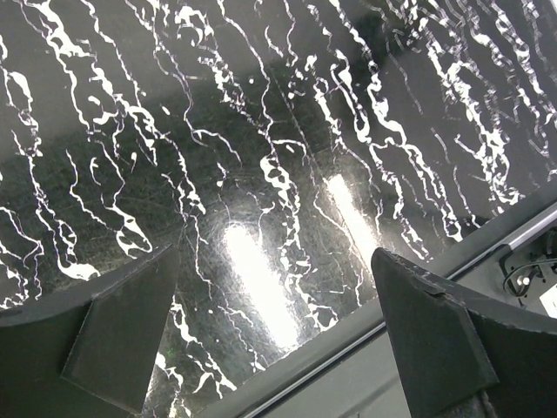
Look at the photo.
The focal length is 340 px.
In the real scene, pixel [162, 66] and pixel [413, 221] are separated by 34.4 cm, point to point.
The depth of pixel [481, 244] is 45.3 cm.
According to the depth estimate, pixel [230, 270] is 35.4 cm from the camera.
